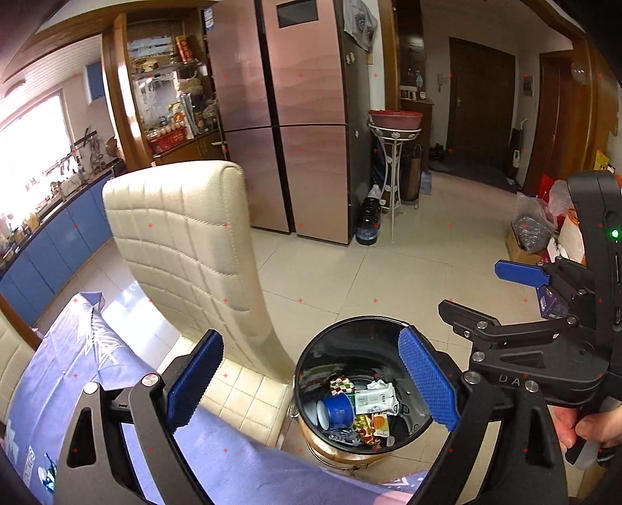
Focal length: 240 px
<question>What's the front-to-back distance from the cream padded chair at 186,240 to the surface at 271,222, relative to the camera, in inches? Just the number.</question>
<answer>56.5</answer>
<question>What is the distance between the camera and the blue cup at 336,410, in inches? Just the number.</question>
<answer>16.2</answer>
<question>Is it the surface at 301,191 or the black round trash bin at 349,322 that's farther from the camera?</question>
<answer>surface at 301,191</answer>
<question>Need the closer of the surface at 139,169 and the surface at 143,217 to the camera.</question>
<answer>surface at 143,217</answer>
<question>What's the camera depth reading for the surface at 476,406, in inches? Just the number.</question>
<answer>2.1</answer>
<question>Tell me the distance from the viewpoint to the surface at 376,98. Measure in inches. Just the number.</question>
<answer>53.3</answer>
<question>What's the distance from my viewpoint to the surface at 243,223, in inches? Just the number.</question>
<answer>10.3</answer>
